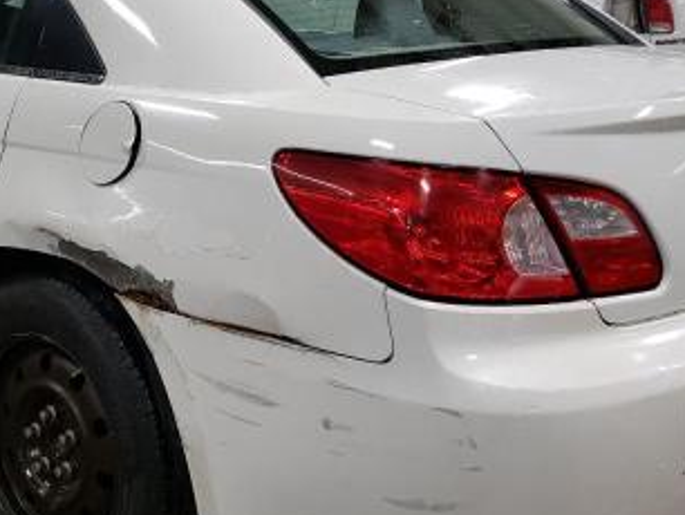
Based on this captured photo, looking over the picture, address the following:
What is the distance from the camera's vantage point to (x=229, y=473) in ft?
5.76

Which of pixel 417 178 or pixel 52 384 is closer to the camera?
pixel 417 178

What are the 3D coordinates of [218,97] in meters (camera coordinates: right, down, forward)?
(-0.20, -0.25, 1.77)

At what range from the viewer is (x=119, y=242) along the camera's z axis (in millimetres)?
1791

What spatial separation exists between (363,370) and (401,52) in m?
0.67

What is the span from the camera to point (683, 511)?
1.76 metres

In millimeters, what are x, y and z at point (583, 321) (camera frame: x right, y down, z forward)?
(339, 89, 1664)

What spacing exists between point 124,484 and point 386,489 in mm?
496

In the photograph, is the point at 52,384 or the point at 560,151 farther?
the point at 52,384

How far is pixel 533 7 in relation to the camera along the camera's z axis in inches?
99.7

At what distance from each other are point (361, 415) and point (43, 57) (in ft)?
2.99

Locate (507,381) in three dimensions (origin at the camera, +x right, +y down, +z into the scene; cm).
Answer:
(22, 17, 158)

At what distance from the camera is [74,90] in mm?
1914

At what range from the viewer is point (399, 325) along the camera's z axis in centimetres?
159

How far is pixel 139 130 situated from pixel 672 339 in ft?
2.87

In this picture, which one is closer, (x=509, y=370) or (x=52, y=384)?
(x=509, y=370)

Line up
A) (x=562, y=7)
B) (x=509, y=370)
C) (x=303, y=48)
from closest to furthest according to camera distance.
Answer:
(x=509, y=370)
(x=303, y=48)
(x=562, y=7)

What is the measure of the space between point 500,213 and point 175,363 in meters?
0.56

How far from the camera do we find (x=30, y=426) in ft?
6.85

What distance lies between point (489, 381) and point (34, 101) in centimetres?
94

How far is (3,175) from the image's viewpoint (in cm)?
198

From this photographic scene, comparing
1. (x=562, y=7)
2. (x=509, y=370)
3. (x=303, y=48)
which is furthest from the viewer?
(x=562, y=7)

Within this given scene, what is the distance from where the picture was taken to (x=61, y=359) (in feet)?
6.58
